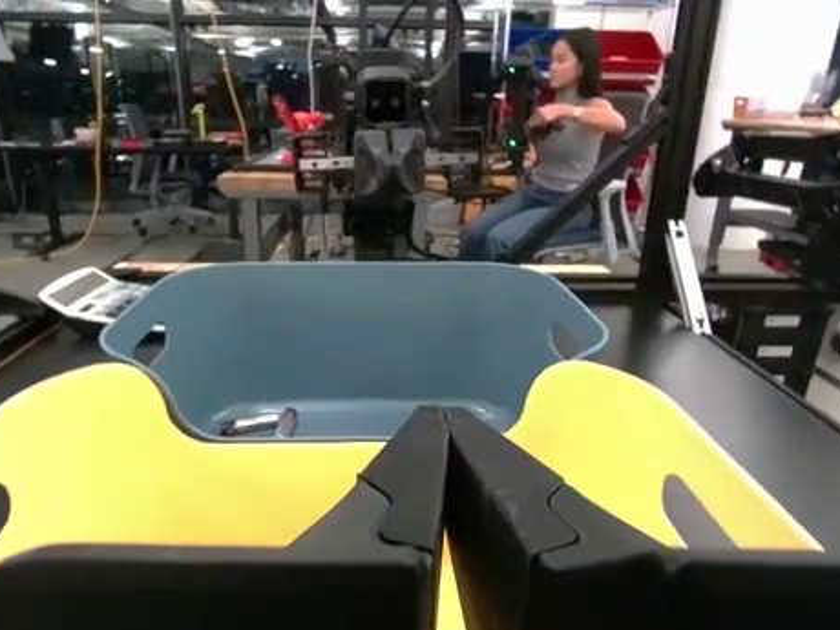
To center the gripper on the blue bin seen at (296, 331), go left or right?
left
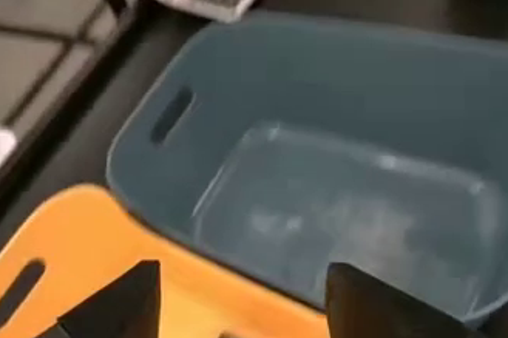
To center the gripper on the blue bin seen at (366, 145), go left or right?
right
